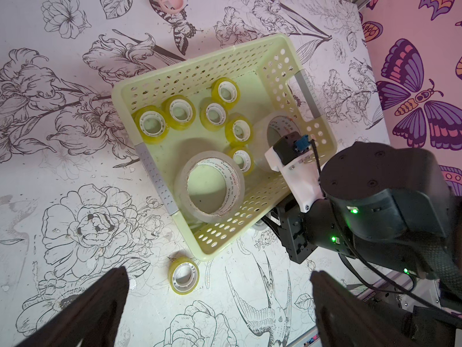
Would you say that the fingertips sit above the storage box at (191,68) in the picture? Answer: no
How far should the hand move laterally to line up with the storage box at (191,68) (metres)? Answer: 0.035 metres to the left
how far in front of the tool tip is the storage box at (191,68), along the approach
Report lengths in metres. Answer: 0.218 metres
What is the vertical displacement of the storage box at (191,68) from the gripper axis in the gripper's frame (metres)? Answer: 0.084 metres up
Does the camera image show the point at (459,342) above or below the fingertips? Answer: below
